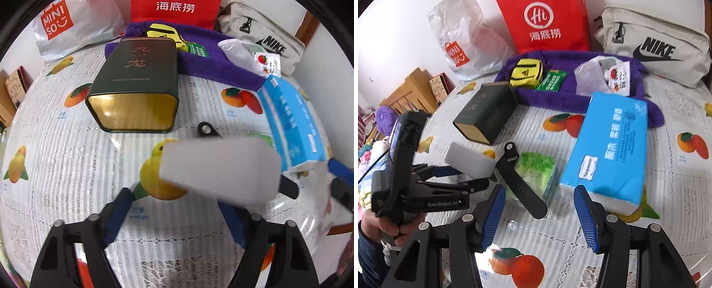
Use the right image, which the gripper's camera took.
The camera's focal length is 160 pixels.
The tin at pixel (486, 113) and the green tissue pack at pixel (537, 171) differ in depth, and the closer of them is the green tissue pack.
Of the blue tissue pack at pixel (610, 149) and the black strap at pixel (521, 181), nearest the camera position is the blue tissue pack.
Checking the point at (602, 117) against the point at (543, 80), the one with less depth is the point at (602, 117).
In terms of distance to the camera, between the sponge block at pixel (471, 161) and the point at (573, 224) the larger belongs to the sponge block at pixel (471, 161).
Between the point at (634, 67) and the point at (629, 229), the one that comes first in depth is the point at (629, 229).
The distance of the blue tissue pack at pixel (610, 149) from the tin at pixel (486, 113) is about 8.1 inches.
